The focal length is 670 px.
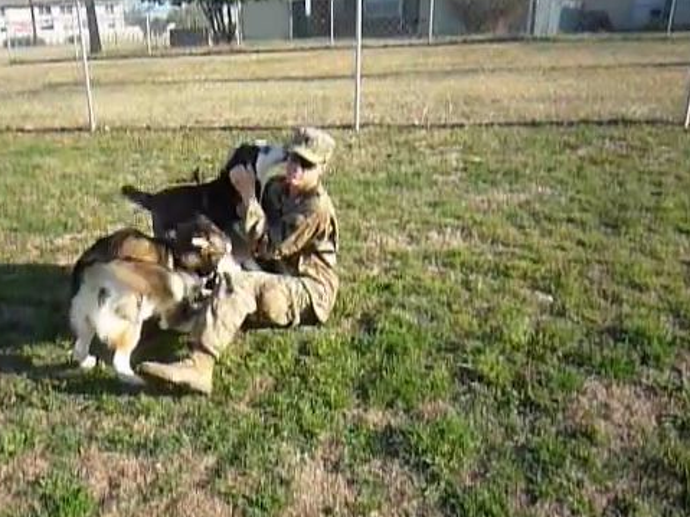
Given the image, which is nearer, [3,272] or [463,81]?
[3,272]

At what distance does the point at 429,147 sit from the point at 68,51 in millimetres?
23477

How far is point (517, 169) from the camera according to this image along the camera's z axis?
251 inches

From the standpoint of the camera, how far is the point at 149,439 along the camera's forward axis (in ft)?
7.87

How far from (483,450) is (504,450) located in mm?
76

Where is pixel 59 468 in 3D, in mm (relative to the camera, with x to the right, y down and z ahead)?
(-1008, 749, 2236)

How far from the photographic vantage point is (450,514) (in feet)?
7.04

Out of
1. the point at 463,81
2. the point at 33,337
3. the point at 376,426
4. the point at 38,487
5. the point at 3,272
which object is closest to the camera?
the point at 38,487

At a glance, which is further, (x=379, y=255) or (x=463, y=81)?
(x=463, y=81)

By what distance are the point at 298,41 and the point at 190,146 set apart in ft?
63.3

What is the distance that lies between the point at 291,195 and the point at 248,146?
33 centimetres

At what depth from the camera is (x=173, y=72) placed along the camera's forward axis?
15980 mm

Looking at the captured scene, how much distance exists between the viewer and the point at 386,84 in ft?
41.2

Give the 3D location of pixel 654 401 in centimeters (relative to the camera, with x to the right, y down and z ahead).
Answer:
(120, 56, 281)

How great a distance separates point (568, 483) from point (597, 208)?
332cm

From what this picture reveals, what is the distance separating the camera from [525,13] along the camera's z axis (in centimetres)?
2508

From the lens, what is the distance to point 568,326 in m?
3.41

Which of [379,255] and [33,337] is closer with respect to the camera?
[33,337]

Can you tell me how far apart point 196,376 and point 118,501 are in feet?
2.02

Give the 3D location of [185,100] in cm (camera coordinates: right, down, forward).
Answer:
(-271, -270, 1112)

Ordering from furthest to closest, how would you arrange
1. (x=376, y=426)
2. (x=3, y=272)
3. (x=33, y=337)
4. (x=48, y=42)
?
1. (x=48, y=42)
2. (x=3, y=272)
3. (x=33, y=337)
4. (x=376, y=426)

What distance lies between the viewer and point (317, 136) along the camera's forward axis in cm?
294

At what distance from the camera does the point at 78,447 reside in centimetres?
235
